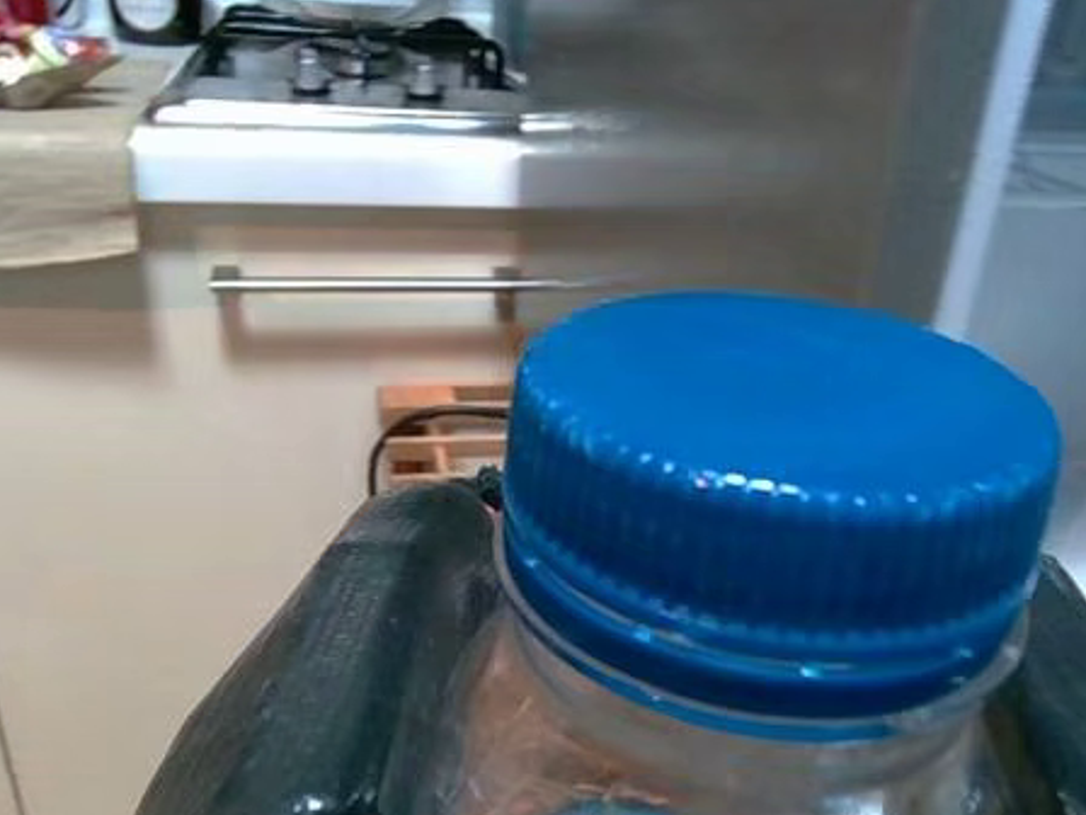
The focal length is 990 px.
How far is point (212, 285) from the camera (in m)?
0.62
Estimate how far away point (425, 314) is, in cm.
67.4
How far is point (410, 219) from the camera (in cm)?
64.0
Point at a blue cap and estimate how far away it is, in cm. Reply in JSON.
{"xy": [779, 503], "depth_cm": 5.5}
